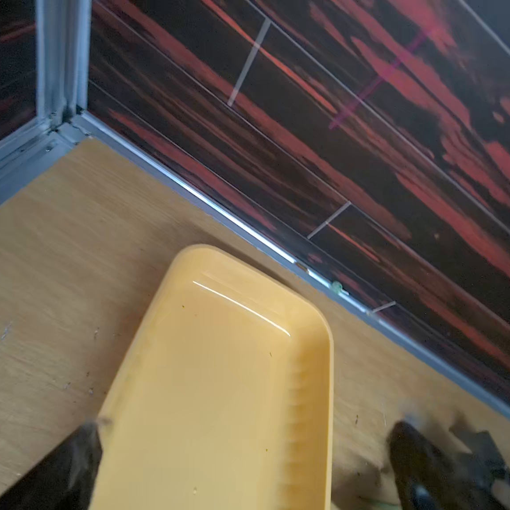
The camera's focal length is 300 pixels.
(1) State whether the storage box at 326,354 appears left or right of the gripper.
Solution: Right.
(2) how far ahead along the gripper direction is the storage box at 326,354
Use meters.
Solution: 0.255 m.
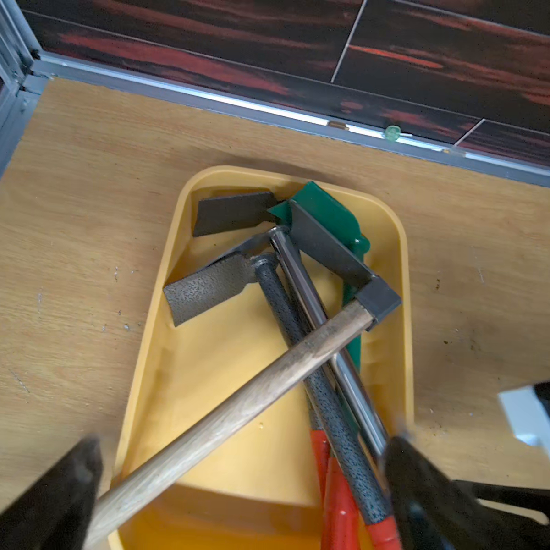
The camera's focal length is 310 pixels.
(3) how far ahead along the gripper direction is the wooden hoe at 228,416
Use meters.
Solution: 0.096 m.
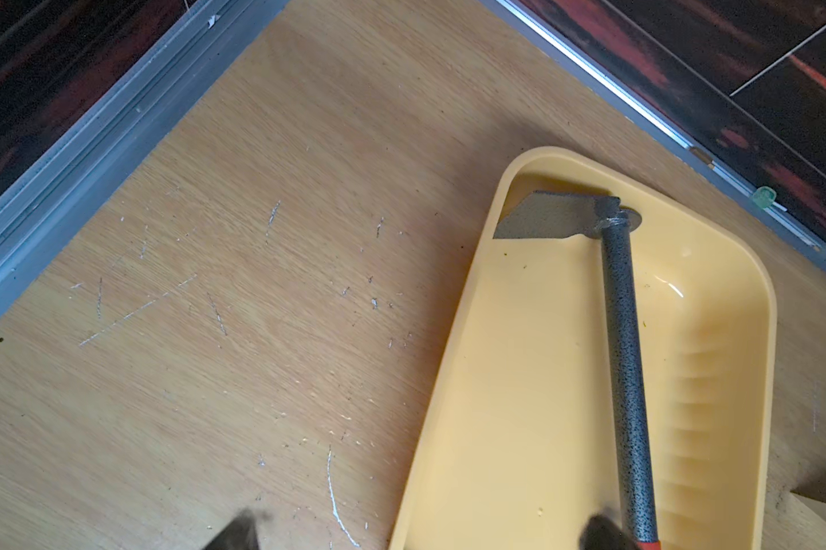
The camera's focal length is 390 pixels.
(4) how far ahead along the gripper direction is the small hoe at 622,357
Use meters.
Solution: 0.188 m.
